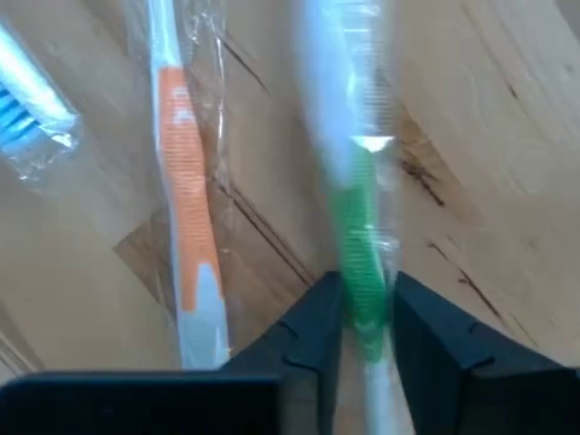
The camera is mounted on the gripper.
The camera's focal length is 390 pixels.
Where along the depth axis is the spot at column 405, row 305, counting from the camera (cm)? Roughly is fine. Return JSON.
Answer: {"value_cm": 8}
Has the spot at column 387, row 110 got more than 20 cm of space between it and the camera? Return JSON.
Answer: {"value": false}
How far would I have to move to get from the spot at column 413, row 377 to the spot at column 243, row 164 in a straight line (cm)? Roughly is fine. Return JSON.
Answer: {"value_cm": 7}
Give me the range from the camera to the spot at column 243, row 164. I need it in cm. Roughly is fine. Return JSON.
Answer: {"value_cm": 10}
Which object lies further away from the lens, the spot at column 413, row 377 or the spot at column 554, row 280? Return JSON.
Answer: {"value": "spot at column 554, row 280"}
